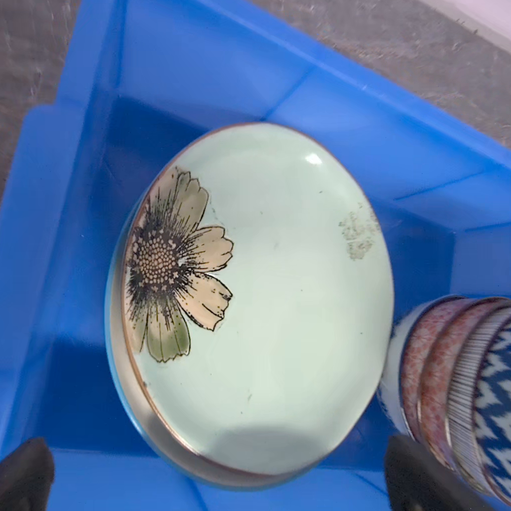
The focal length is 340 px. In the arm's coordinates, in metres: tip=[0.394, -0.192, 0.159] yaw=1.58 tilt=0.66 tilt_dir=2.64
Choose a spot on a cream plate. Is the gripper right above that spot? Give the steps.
Cream plate: pixel (252, 270)
Where the gripper would land: (149, 392)
Gap right in the picture ≈ 0.070 m
Gap up in the picture ≈ 0.061 m
Picture right, in the arm's axes = (cos(yaw), sin(yaw)) = (cos(1.58), sin(1.58)) = (-0.009, 1.000)
Picture up, in the arm's axes = (-sin(yaw), cos(yaw)) = (-1.000, -0.009)
Move = gap right * picture right + gap up * picture up = 0.070 * (-0.009, 1.000) + 0.061 * (-1.000, -0.009) = (-0.062, 0.069) m
New position = tip + move = (0.394, -0.192) + (-0.062, 0.069) = (0.332, -0.123) m
Distance to move = sqrt((-0.062)^2 + 0.069^2) = 0.093 m
Lined up (within 0.02 m)? 0.093 >= 0.02, so no
